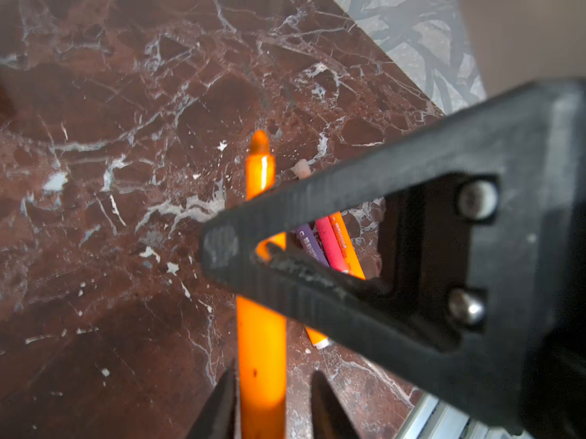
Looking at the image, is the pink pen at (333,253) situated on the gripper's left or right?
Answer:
Hmm, right.
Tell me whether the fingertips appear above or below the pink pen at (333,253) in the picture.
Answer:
In the picture, the fingertips are below the pink pen at (333,253).
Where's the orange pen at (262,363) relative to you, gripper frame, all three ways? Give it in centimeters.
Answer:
0.2 cm left, 2.0 cm up and 0.6 cm back in the gripper frame.
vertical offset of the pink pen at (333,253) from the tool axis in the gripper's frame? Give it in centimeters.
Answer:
For the arm to point straight at the pink pen at (333,253), its up/down shift in the gripper's own frame is 4.8 cm down.
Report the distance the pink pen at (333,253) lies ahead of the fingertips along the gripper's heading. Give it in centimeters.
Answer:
Roughly 17.0 cm ahead of the tips.
